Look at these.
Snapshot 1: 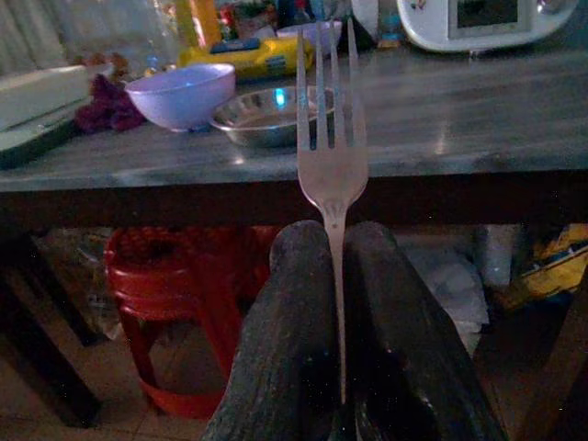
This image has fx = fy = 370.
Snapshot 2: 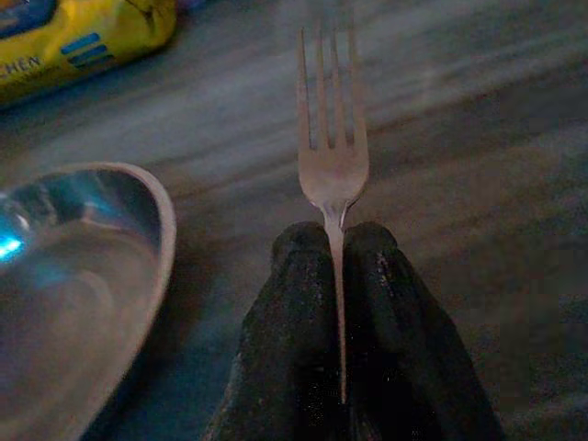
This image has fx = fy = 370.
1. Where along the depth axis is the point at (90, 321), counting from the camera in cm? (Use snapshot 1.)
107.2 centimetres.
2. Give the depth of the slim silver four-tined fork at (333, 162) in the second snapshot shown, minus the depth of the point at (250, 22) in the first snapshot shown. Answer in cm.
-65.5 centimetres.
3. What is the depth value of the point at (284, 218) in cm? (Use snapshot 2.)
15.1 centimetres.
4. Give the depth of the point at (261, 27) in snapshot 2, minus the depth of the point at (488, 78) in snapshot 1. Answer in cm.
-19.1 centimetres.
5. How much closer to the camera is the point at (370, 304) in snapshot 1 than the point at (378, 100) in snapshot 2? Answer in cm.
12.5 centimetres.
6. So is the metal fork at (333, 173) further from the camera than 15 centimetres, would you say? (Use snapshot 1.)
Nope.
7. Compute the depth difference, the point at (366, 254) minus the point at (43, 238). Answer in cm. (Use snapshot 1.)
-91.0 centimetres.
